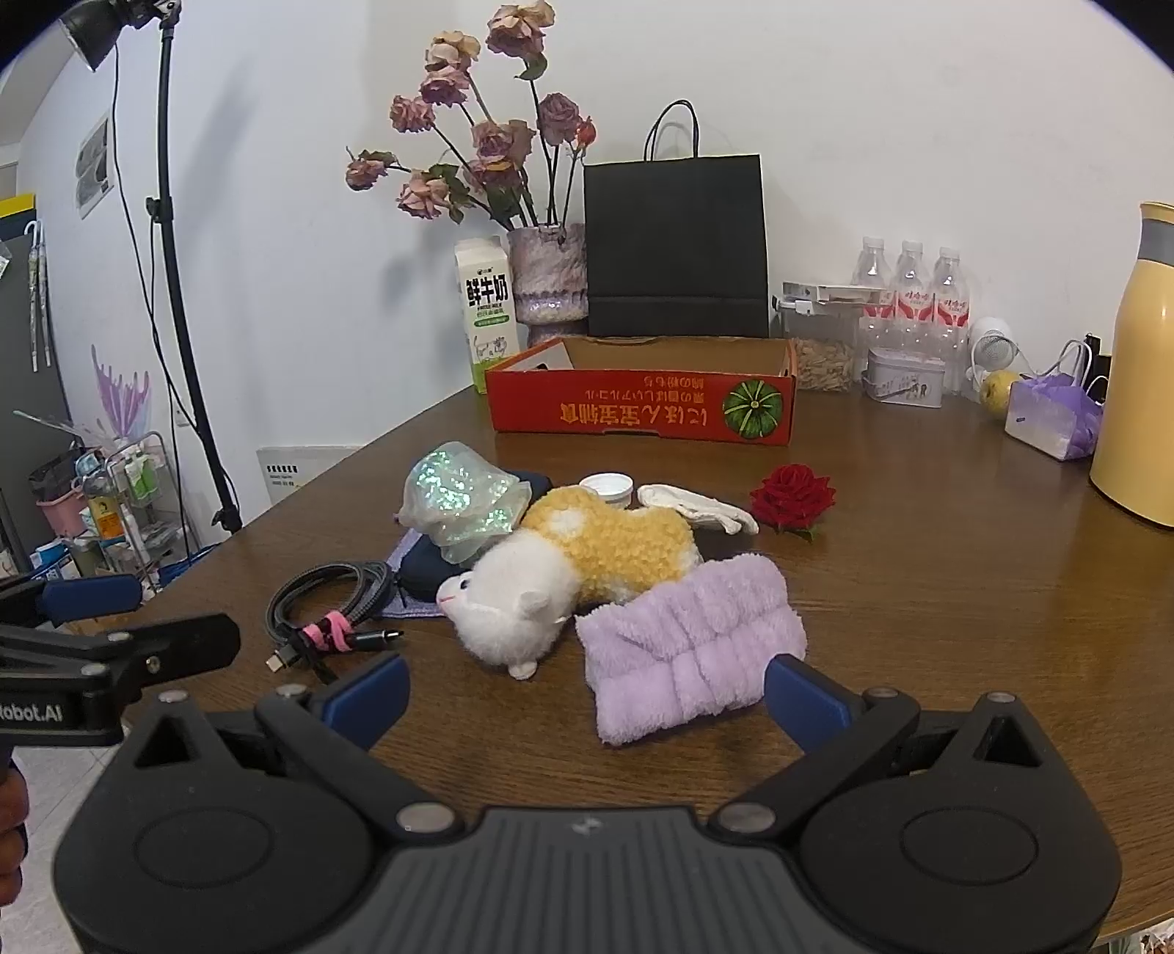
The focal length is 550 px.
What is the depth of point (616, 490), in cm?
39.5
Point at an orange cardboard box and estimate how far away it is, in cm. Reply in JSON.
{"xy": [695, 389], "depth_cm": 49.4}
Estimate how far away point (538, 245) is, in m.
0.676
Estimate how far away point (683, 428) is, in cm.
51.9
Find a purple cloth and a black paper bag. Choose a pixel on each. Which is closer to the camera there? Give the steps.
Purple cloth: at (690, 647), depth ≈ 20.8 cm
Black paper bag: at (674, 230), depth ≈ 63.0 cm
Depths: 20.8 < 63.0
Closer: purple cloth
